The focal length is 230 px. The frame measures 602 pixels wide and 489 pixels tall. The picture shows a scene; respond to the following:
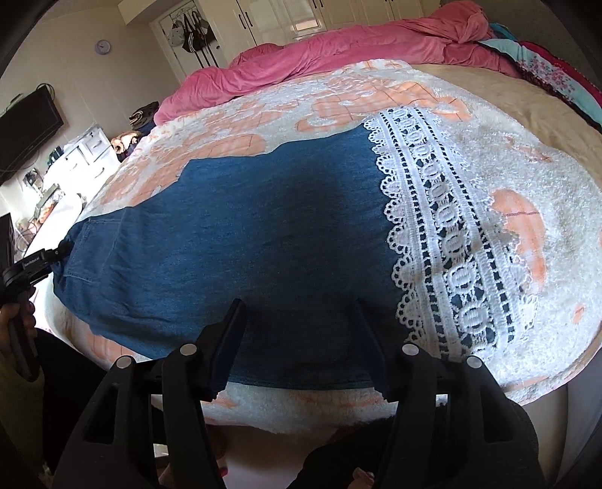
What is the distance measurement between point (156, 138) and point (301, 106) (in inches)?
25.33

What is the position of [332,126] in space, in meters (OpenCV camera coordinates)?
(0.042, -0.154, 0.265)

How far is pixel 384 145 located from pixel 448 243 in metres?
0.10

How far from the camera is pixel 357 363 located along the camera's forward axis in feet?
0.31

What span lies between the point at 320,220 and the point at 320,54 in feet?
2.61

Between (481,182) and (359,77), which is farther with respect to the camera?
(359,77)

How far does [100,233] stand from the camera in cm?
25.3

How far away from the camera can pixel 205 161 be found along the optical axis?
10.45 inches

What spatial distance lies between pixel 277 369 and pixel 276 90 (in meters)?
0.67

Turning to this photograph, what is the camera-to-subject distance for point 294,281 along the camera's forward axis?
0.424 feet

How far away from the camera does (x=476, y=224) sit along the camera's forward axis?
9.6 centimetres

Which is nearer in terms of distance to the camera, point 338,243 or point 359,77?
point 338,243

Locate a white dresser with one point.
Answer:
[88,156]

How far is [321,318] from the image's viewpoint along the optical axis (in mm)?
112

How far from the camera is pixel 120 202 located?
0.38 meters

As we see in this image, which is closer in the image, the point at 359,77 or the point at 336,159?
the point at 336,159

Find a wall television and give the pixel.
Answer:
(26,127)

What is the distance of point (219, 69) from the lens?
673mm

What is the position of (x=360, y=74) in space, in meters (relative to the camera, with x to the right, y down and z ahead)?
(0.153, -0.432, 0.446)

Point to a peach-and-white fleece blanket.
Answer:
(527, 180)
